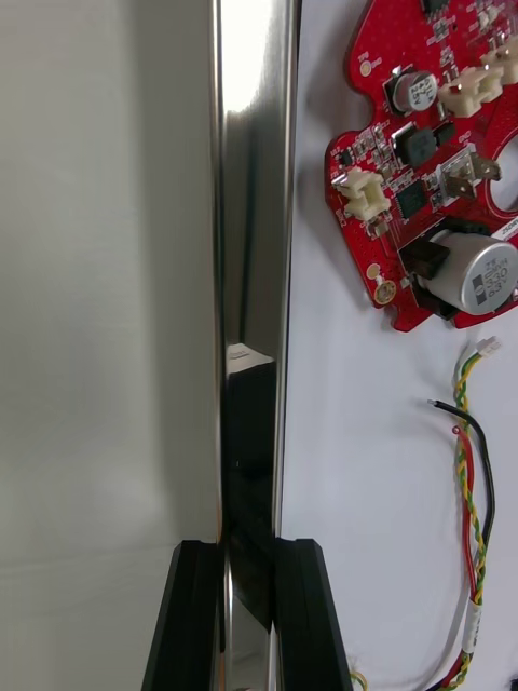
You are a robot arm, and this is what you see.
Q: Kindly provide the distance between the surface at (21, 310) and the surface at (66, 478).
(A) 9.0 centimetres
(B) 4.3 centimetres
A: B
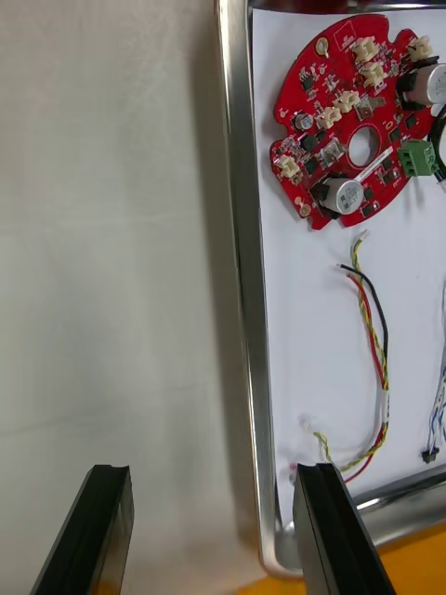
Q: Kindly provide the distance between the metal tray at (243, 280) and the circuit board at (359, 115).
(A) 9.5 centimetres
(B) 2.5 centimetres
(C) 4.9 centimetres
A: A
